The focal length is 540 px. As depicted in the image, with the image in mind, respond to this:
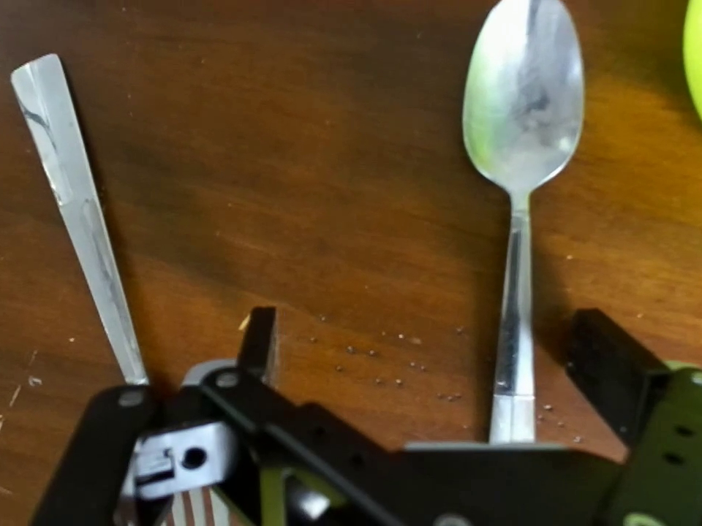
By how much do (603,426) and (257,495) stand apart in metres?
0.112

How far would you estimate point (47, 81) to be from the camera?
6.88 inches

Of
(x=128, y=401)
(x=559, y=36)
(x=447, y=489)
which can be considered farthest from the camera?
(x=559, y=36)

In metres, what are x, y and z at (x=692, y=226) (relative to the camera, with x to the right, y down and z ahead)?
(0.100, -0.011, 0.164)

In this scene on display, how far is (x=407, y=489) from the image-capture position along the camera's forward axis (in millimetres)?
75

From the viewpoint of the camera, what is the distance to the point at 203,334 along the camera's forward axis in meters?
0.171

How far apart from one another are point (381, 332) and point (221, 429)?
0.233 feet

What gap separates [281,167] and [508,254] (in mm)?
76

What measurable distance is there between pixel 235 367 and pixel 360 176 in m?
0.076

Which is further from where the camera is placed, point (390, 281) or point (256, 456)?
point (390, 281)

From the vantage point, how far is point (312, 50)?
0.171m

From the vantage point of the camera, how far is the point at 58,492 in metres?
0.081

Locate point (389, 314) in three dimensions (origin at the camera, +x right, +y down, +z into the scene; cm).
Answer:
(1.2, 1.6, 16.8)

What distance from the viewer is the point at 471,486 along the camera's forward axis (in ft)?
0.281

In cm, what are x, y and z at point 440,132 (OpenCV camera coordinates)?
(2.8, -4.0, 16.8)

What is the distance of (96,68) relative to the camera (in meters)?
0.175

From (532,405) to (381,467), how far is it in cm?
9.7

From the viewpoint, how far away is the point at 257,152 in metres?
0.171

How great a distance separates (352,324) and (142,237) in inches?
2.93

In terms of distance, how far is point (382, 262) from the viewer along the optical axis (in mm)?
168

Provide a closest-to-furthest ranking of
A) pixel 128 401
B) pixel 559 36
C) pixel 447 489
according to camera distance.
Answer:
1. pixel 447 489
2. pixel 128 401
3. pixel 559 36

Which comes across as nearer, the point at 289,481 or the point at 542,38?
the point at 289,481

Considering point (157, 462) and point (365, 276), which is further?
point (365, 276)
